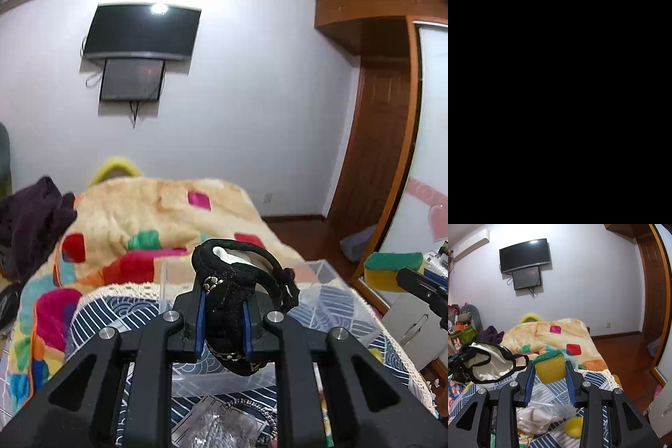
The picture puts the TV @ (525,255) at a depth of 111 centimeters.
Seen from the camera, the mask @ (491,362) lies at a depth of 18 centimeters.
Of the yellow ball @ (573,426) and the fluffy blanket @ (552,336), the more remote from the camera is the fluffy blanket.
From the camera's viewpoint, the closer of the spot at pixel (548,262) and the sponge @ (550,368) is the sponge @ (550,368).
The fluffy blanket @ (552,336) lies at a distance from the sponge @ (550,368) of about 62 centimeters.
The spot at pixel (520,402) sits 6 centimeters from the camera.
